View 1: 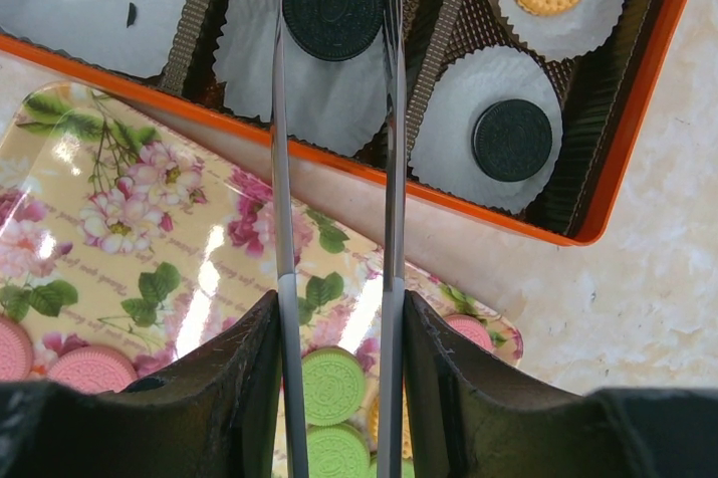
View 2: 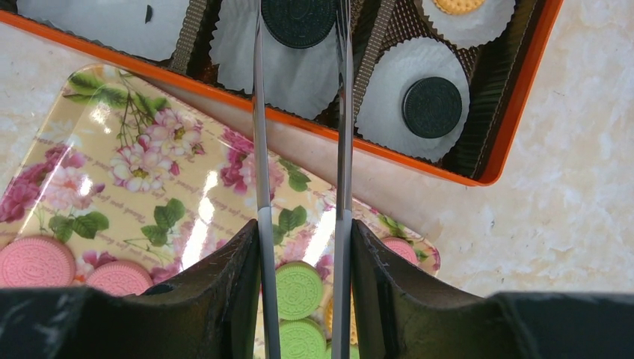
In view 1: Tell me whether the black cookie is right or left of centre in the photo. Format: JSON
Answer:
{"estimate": "right"}
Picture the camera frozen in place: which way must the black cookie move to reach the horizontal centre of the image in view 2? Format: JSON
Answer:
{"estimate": "left"}
